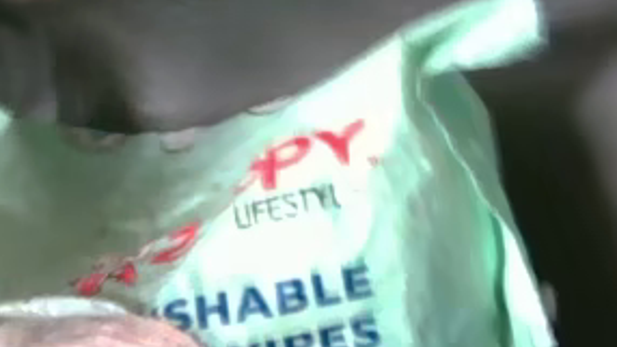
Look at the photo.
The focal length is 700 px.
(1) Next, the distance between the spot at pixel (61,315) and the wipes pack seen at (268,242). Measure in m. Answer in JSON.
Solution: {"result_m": 0.031}
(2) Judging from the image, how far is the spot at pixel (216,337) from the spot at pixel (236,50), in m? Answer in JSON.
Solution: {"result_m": 0.052}
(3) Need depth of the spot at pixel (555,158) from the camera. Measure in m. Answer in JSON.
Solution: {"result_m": 0.101}
